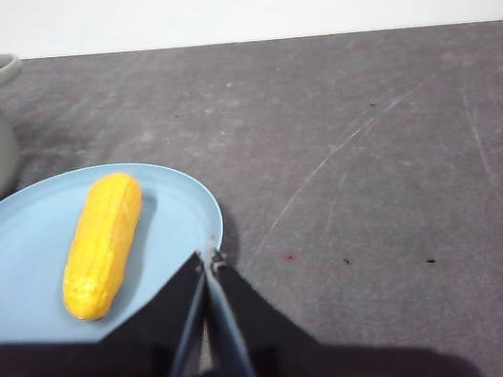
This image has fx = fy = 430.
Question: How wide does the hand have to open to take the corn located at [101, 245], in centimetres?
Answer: About 3.7 cm across.

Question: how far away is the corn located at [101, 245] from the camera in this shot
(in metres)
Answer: I'd say 0.274 m.

